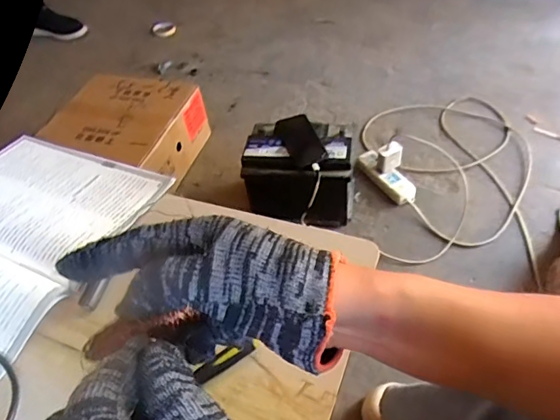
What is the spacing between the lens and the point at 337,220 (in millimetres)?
1083

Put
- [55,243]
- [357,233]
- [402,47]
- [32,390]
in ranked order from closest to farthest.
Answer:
[32,390]
[55,243]
[357,233]
[402,47]

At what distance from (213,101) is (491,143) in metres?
0.770

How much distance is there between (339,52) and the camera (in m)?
1.518

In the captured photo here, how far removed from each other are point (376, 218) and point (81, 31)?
1.375 meters

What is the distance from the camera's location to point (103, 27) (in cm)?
178.3

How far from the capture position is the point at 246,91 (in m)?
1.448

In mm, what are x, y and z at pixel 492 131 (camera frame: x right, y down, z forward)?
(543, -199, 1205)

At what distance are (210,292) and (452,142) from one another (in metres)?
1.098

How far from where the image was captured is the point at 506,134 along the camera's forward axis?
3.918 ft

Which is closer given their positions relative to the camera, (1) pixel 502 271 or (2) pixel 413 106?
(1) pixel 502 271

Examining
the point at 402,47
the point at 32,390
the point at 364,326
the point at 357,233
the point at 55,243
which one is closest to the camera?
the point at 364,326

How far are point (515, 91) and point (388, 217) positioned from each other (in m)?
0.564

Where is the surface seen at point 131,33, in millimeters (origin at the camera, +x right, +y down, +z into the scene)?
(-561, -667, 1781)

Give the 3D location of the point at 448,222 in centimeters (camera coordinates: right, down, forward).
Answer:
(36.8, 2.8, 103.2)

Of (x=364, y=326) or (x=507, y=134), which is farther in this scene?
(x=507, y=134)

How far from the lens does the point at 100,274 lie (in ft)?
0.885

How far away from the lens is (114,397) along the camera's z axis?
185mm

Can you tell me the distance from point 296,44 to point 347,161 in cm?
75.6

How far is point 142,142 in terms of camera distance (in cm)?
109.9

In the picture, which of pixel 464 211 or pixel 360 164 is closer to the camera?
pixel 464 211

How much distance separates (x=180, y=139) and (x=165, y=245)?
3.188 feet

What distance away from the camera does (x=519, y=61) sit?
1.359 metres
